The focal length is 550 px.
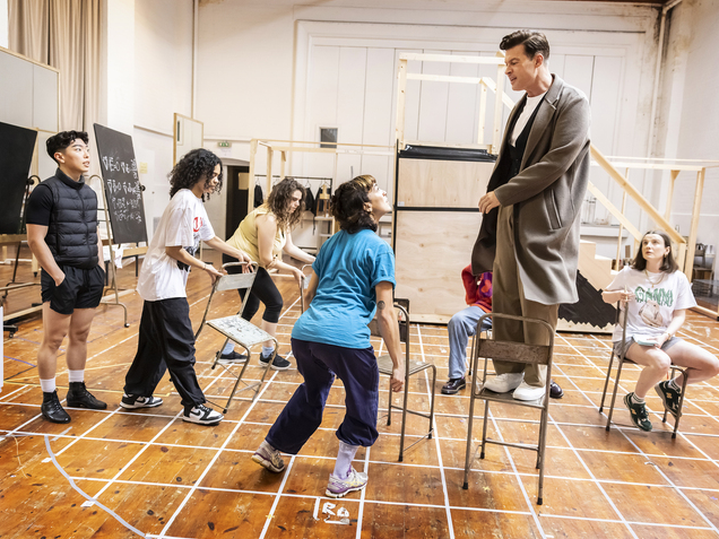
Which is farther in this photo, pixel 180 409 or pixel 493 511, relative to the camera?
pixel 180 409

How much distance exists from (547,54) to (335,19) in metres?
9.04

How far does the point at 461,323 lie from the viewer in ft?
11.8

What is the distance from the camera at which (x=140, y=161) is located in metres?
8.46

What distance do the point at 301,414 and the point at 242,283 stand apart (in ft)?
4.52

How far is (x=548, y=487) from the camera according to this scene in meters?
2.44

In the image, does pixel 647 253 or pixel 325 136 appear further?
pixel 325 136

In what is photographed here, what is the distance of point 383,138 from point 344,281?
8.72 m

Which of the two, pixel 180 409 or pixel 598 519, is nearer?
pixel 598 519

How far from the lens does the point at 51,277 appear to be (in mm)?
2832

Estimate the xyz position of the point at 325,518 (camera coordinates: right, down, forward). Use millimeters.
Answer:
(-133, 965, 2125)

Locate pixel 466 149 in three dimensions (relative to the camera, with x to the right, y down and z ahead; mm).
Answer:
(1075, -1204, 5476)

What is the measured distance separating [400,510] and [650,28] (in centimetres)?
1075

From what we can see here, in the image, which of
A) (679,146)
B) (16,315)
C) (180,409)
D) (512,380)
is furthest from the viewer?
(679,146)

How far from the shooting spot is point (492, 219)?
262cm

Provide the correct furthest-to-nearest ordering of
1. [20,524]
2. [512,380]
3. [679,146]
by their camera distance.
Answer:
[679,146] > [512,380] > [20,524]

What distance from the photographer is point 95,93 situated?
7694 mm

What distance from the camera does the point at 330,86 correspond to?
10502 mm

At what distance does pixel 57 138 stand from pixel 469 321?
8.59ft

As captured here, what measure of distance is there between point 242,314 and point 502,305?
2.05 metres

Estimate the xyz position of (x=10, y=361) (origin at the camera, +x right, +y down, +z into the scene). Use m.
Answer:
(-2.45, 0.64, 3.89)

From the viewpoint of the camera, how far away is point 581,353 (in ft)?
16.0

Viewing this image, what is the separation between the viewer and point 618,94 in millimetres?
10038
